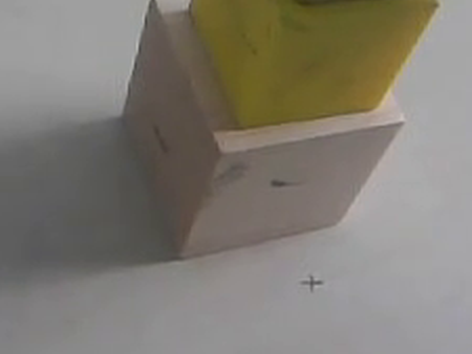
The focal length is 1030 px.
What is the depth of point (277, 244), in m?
0.45
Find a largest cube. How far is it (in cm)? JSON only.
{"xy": [233, 187], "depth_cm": 39.6}
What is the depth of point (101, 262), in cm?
42.6
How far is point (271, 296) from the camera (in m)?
0.44
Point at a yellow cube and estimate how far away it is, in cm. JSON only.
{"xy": [294, 61], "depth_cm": 35.3}
